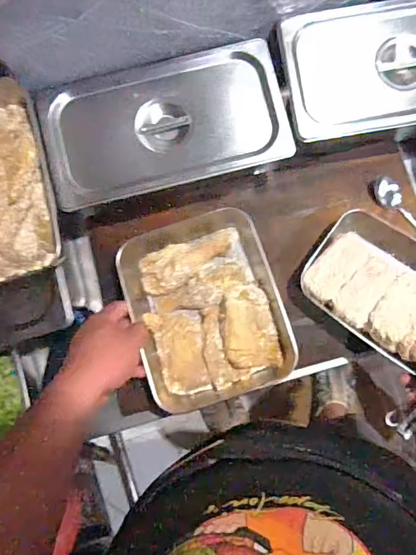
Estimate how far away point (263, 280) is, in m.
0.59
